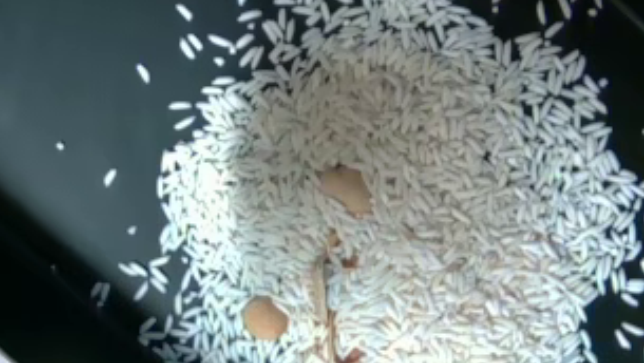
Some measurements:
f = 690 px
* **the spot at pixel (594, 277) distance from viewpoint:** 21 centimeters
* **the spot at pixel (191, 161) camera range:** 20 centimeters
* **depth to the spot at pixel (300, 138):** 20 centimeters
* **the spot at pixel (467, 3) distance from viewpoint:** 20 centimeters
* **sensor-to-spot at pixel (100, 285) distance:** 20 centimeters
* **depth reading for the spot at pixel (203, 283):** 20 centimeters
* **spatial distance the spot at pixel (191, 161) to the spot at pixel (480, 307):** 9 centimeters
* **the spot at pixel (203, 283) to the spot at pixel (100, 285) dist:** 3 centimeters
